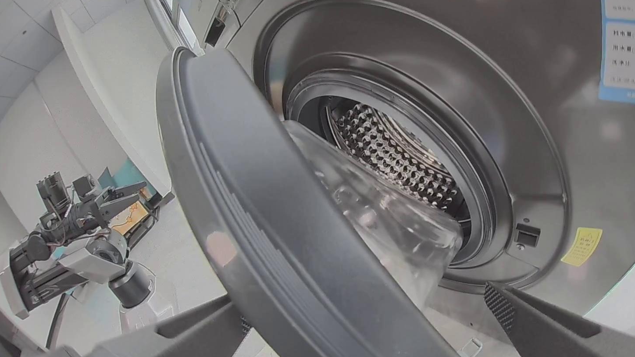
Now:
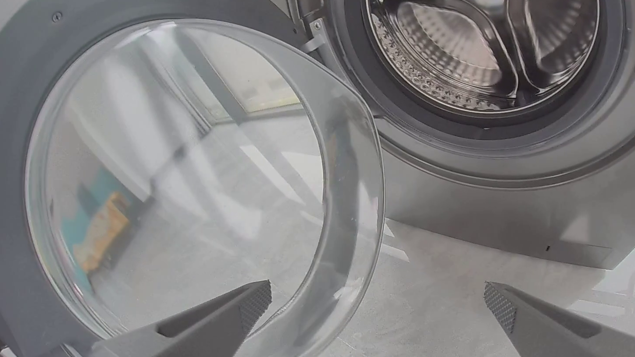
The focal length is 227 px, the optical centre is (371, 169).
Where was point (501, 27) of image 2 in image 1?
hidden
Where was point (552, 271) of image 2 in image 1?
[480, 340]
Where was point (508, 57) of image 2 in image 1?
hidden
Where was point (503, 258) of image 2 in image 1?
[442, 319]
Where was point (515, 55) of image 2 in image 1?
hidden
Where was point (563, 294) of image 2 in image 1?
out of view
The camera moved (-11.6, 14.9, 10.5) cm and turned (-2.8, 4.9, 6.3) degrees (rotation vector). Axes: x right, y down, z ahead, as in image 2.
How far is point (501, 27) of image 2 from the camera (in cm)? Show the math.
Same point in image 1: hidden, so can't triangulate
Estimated depth ≈ 37.6 cm
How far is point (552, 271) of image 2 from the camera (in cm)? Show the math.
Same point in image 1: (480, 340)
Lens distortion: too large to triangulate
Estimated depth ≈ 37.9 cm
